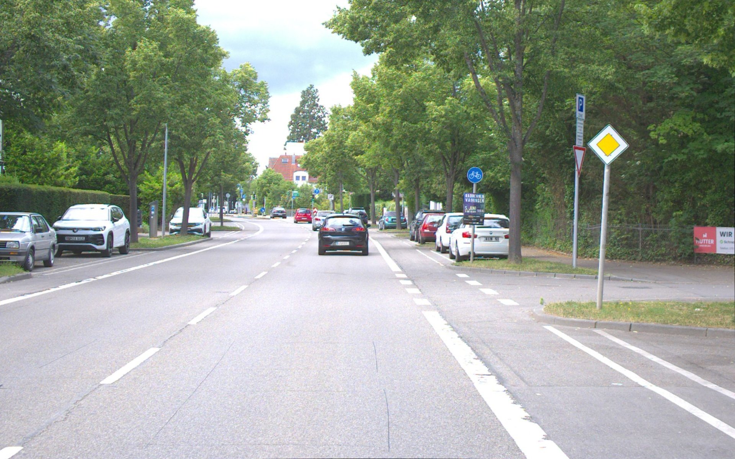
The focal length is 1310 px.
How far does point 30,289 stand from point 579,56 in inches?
606

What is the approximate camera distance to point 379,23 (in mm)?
32400

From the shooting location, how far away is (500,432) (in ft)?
30.1

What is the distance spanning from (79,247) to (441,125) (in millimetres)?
17389

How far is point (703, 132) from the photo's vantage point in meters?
32.9

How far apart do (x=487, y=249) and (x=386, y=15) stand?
8.77 m

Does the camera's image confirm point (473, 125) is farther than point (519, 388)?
Yes

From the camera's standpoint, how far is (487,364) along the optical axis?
13.3 m

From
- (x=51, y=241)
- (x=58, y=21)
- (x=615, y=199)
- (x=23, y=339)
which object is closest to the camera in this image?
(x=23, y=339)

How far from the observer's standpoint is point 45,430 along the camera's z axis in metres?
9.05

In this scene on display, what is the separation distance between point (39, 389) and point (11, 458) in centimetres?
304

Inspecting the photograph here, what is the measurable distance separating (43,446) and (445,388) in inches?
159

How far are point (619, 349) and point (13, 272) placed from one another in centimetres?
1586

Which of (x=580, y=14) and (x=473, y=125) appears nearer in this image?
(x=580, y=14)

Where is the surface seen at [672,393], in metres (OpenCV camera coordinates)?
(2.62, 1.43, 11.18)

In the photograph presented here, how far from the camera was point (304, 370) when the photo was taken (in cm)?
1251

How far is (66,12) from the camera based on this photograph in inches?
1052

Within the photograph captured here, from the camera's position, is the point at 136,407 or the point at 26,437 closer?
the point at 26,437

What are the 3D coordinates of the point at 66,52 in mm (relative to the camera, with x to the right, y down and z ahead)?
(-6149, -3540, 27027)

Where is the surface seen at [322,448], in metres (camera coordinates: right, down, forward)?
(-0.27, 1.42, 8.40)

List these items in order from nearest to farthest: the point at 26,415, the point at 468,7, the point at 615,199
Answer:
the point at 26,415 → the point at 468,7 → the point at 615,199

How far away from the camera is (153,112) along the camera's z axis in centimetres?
4654

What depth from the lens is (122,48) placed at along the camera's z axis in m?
47.5
